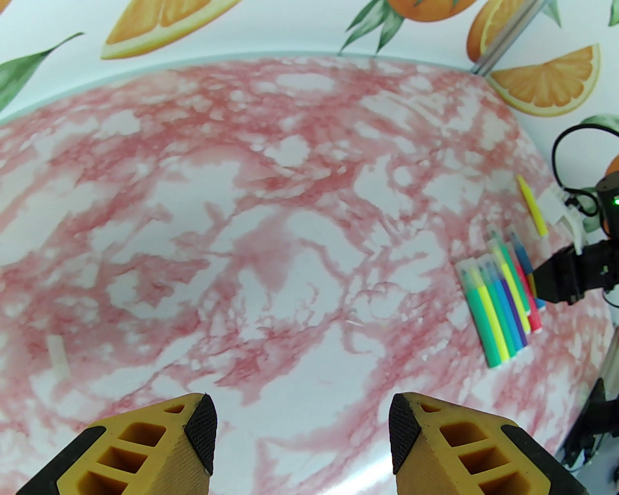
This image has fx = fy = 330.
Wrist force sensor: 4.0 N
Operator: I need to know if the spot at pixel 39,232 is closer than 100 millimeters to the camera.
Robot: No
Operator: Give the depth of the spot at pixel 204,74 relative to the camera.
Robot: About 348 millimeters
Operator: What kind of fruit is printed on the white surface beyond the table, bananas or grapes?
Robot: Neither, they're oranges.
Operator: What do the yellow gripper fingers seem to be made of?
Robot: They seem to be made of plastic, with black textured pads on the tips.
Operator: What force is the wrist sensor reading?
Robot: The wrist force sensor reads 4.0 N.
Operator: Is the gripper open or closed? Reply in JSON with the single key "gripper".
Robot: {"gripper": "open"}
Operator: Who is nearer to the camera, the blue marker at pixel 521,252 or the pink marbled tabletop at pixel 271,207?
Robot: The pink marbled tabletop
